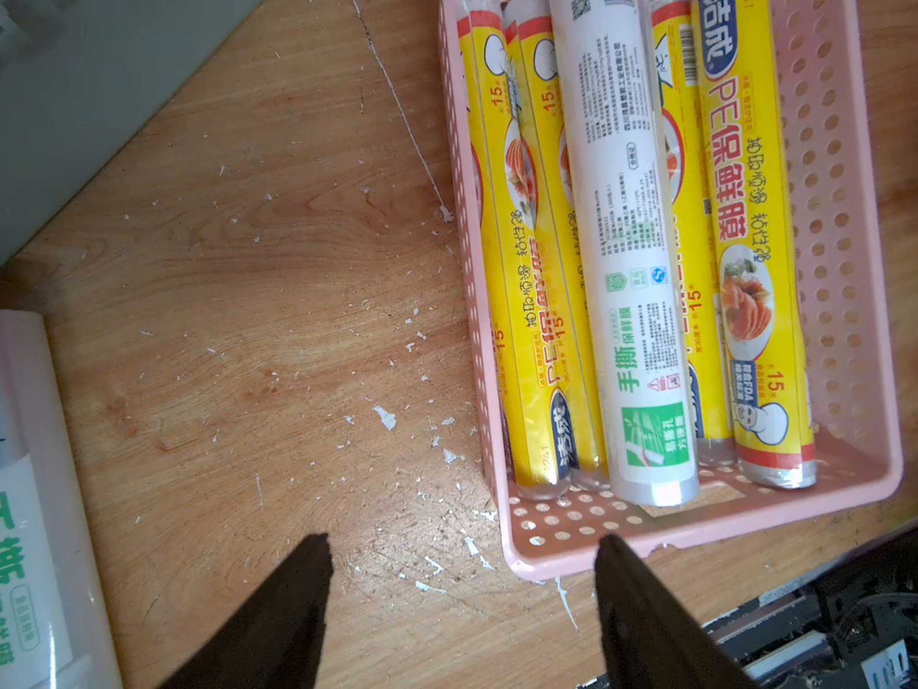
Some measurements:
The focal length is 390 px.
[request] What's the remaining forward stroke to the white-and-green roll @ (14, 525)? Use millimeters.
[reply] 73 mm
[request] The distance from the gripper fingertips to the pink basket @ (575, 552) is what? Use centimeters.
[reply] 14.1 cm
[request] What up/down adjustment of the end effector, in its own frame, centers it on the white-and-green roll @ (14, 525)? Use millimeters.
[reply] down by 84 mm
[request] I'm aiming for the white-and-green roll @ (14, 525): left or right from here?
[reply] left
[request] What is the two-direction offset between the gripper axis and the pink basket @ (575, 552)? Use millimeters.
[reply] right by 64 mm and down by 102 mm
